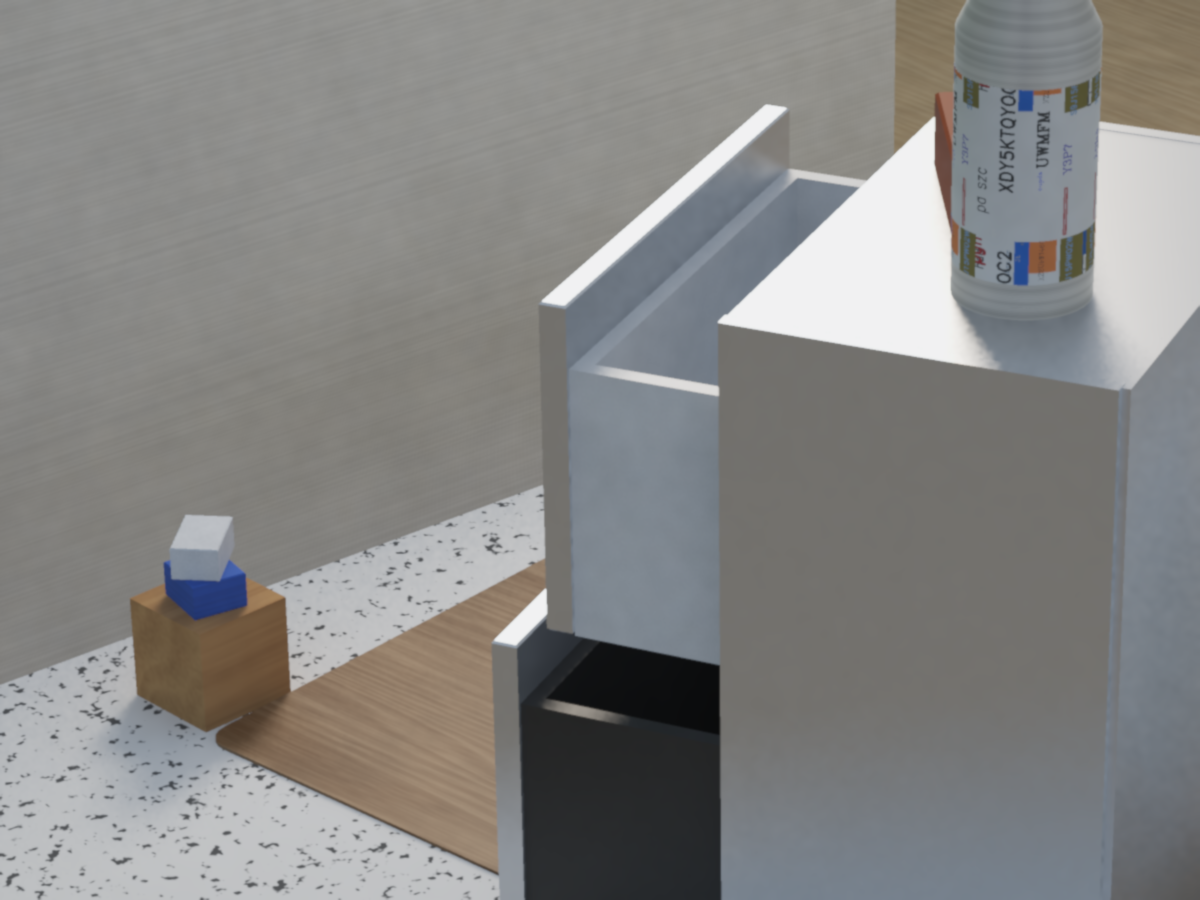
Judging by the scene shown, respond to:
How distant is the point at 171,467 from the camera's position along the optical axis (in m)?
2.391

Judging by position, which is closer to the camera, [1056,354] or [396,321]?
[1056,354]

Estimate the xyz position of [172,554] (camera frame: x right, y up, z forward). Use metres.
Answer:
(-0.204, -0.050, 2.069)

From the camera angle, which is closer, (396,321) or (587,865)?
(587,865)

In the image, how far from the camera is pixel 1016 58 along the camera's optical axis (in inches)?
65.05

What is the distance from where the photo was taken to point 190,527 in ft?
6.849

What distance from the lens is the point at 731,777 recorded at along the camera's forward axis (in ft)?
5.870

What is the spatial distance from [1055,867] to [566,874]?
0.768 ft

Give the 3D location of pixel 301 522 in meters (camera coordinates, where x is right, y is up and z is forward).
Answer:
(-0.170, -0.041, 2.465)

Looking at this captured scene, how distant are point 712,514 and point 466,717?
36.9 cm

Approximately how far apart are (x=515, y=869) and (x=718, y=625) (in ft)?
0.552

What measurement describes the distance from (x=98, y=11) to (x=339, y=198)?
207 millimetres

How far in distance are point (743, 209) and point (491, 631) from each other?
0.351 m

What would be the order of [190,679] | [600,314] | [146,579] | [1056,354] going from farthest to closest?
[146,579]
[190,679]
[600,314]
[1056,354]

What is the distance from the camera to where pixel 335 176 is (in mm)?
2395

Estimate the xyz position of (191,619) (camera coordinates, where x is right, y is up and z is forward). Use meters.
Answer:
(-0.196, -0.081, 2.078)

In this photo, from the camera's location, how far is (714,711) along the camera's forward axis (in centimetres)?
203.0

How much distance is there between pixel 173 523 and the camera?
2.405 metres

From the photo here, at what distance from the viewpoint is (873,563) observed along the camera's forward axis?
171.7cm

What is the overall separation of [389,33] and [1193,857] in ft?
2.509

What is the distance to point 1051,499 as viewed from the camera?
167.0 centimetres

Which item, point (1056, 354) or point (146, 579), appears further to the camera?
point (146, 579)

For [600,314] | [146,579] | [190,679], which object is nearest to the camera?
[600,314]
